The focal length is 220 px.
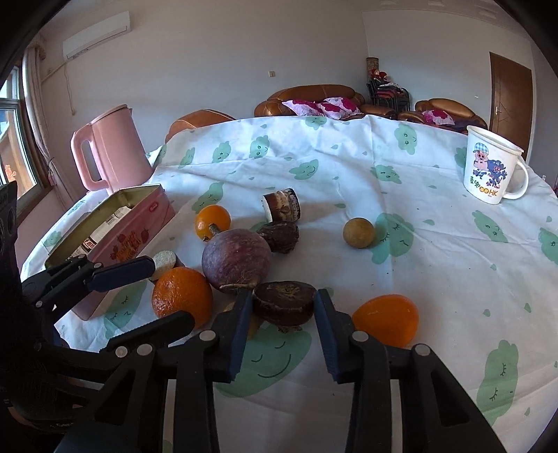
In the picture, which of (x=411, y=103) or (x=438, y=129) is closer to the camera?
(x=438, y=129)

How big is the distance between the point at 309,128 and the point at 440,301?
357 millimetres

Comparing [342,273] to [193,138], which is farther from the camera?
[193,138]

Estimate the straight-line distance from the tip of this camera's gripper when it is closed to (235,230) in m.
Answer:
0.058

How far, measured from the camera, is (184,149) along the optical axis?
0.456 metres

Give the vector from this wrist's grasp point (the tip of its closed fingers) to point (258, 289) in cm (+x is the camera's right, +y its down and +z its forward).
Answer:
(-1.4, -0.8, -0.9)

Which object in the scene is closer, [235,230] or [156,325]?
[156,325]

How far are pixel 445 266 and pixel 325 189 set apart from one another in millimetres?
170

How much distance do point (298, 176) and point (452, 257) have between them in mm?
230

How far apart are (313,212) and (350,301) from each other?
0.115 m

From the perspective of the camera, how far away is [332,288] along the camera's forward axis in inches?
5.98

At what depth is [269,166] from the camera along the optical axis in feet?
1.138

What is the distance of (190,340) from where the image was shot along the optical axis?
0.070 meters

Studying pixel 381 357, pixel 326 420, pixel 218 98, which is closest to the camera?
pixel 381 357

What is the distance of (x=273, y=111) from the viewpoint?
2.227 meters

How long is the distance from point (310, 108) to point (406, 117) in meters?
1.622

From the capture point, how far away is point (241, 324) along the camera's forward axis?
0.290 feet

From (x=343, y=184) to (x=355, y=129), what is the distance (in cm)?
15.6

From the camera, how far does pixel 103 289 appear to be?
11.1 cm

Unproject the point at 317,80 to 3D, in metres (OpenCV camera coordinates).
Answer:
(0.574, -2.529, 2.663)

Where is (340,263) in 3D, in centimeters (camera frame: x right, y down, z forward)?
(4.7, 1.9, 16.9)

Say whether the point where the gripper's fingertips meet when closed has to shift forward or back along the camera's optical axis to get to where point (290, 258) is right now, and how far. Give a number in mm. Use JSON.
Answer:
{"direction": "forward", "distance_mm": 51}

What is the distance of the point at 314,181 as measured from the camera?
0.927ft

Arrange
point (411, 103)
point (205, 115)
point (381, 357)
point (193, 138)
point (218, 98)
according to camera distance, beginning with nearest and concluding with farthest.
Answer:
point (381, 357)
point (193, 138)
point (205, 115)
point (218, 98)
point (411, 103)

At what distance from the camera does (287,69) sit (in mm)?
2341

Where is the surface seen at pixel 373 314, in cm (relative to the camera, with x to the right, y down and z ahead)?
(4.9, 4.0, 10.3)

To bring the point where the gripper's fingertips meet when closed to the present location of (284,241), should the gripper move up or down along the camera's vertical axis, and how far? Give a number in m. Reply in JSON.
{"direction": "up", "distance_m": 0.035}
